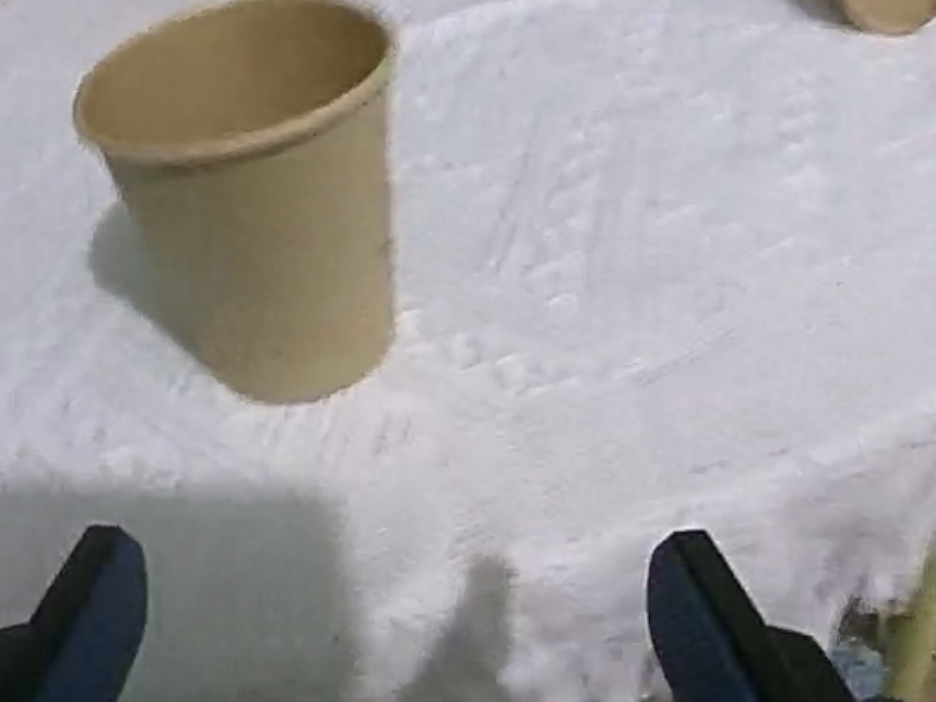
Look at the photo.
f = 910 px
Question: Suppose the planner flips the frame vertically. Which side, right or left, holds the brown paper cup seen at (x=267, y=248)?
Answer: Left.

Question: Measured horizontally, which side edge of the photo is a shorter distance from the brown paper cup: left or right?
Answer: Left.

